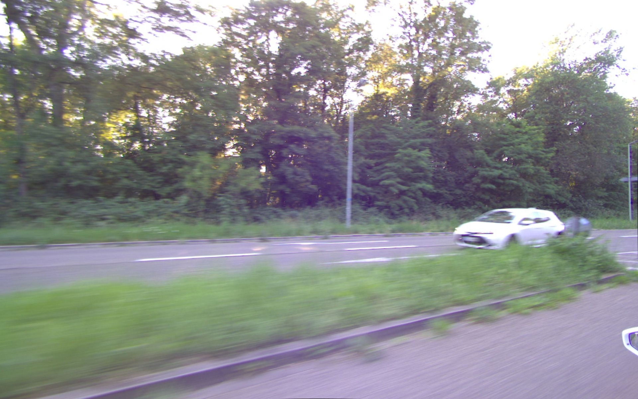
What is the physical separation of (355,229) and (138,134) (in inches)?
614

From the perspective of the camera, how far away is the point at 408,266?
17.6 ft

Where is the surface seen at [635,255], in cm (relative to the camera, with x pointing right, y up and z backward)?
(986, -162, -1028)

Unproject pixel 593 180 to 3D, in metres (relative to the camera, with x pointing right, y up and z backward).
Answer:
(31.29, 2.39, -37.67)

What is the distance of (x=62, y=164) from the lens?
641 inches

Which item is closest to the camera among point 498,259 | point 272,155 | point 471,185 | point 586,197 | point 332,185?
point 498,259

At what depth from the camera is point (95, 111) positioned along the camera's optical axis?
16.6 metres

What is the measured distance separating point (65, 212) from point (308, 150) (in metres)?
13.9

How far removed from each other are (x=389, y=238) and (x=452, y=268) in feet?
28.4

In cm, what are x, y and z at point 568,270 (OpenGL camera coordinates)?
(476, -127, -630)

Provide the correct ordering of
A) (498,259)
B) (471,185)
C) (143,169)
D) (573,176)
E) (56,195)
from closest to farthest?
(498,259) < (56,195) < (143,169) < (471,185) < (573,176)

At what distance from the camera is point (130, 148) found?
764 inches

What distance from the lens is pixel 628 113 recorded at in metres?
31.9

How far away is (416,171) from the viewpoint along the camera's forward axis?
931 inches

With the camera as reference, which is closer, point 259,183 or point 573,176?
point 259,183

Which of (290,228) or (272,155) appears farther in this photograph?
(272,155)

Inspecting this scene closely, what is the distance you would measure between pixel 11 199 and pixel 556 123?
42578 millimetres

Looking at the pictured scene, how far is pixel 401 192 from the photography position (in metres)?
26.2

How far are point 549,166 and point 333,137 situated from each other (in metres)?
28.5

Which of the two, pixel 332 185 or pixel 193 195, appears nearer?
pixel 193 195

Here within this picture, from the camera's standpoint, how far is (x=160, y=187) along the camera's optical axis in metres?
18.8

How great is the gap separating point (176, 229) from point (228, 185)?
5.91m

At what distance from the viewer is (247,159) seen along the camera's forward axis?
19099 mm
